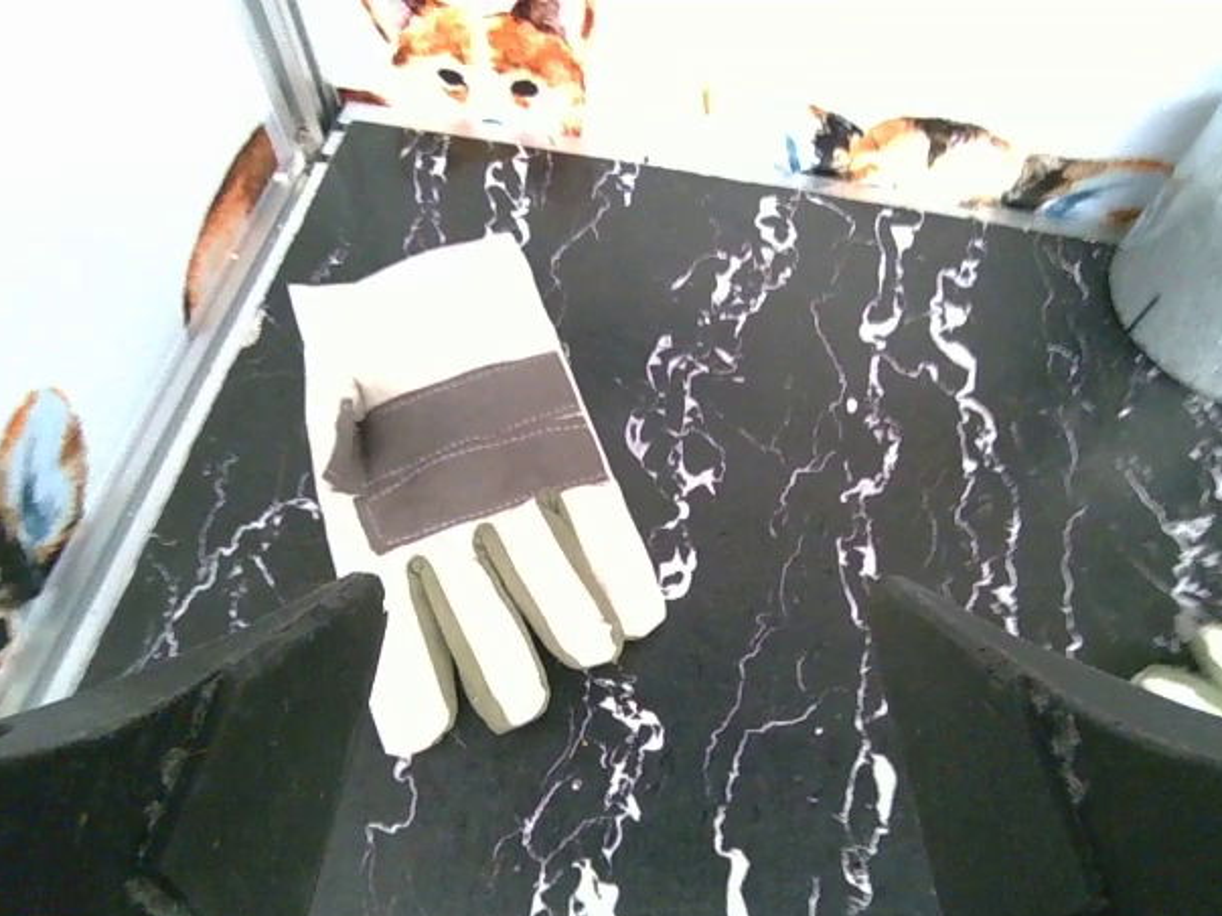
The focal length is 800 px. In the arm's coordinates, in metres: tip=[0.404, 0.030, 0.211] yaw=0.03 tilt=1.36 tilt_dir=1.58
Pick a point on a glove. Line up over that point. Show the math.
Glove: pixel (467, 487)
Spot straight below the gripper: (597, 771)
Offset right in the image ≈ -0.063 m
Offset up in the image ≈ 0.122 m
Image right, in the arm's axes = (cos(yaw), sin(yaw)) = (cos(0.03), sin(0.03)) = (1.000, 0.030)
Image up, in the arm's axes = (-sin(yaw), cos(yaw)) = (-0.030, 1.000)
Move = offset right × image right + offset up × image up = -0.063 × (1.000, 0.030) + 0.122 × (-0.030, 1.000) = (-0.067, 0.120) m
Goal = tip + move = (0.404, 0.030) + (-0.067, 0.120) = (0.337, 0.150) m
Distance to move = √((-0.067)² + 0.120²) = 0.137 m
Lined up already (within 0.02 m)? 0.137 ≥ 0.02, so no
